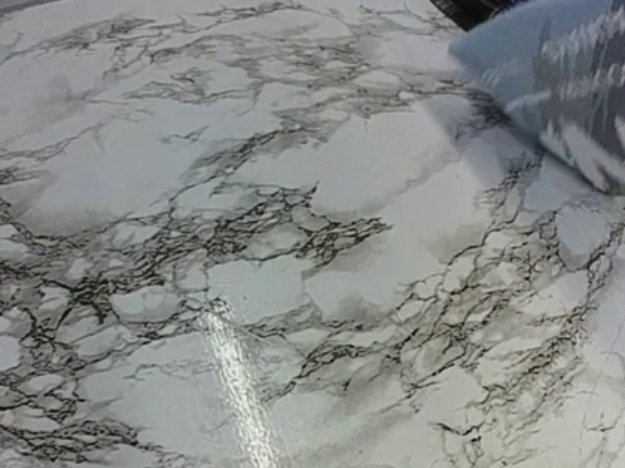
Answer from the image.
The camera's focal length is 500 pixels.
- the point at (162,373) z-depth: 257 millimeters
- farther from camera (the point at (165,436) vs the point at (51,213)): the point at (51,213)
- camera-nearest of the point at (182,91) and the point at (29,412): the point at (29,412)
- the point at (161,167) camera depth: 327 millimeters
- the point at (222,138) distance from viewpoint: 349 millimeters
